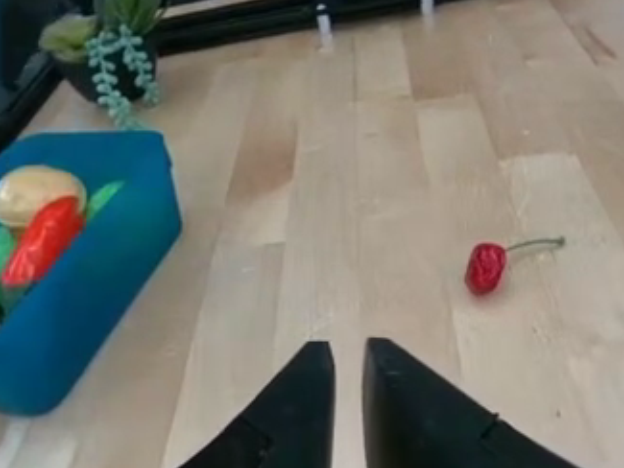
<question>The tan potato at [31, 187] — how far ahead of the fingertips along the approach axis (cm)? Format: JSON</question>
<answer>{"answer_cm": 26.8}</answer>
<question>Does the tan potato at [31, 187] sit on the left-hand side of the gripper in this picture? Format: JSON</question>
<answer>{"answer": true}</answer>
